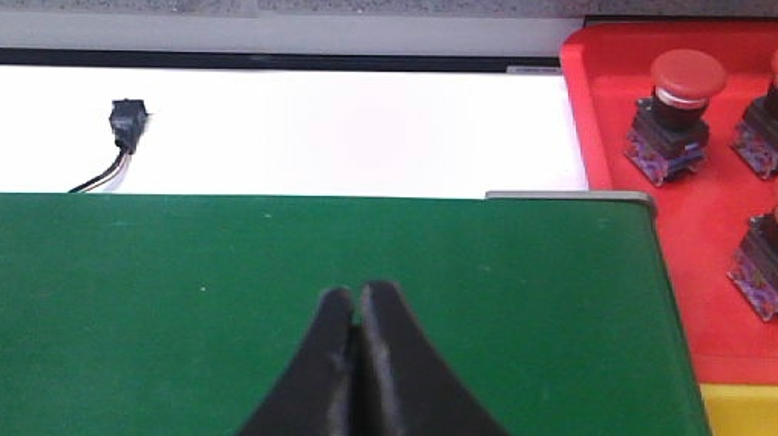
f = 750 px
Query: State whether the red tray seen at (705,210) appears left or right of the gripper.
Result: right
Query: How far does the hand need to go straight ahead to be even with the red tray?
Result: 29.4 cm
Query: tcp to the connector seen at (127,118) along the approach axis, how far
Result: 36.4 cm
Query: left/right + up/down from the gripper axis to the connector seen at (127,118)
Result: 15.1 cm to the left / 8.7 cm down
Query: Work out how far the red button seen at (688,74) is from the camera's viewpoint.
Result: 40.1 cm
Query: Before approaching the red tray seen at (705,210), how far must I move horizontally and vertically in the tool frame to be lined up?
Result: 19.5 cm to the right / 11.8 cm down
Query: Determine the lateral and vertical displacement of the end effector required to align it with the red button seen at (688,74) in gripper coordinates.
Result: 17.2 cm to the right / 3.7 cm down
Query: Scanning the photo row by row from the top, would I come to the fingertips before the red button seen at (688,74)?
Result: no
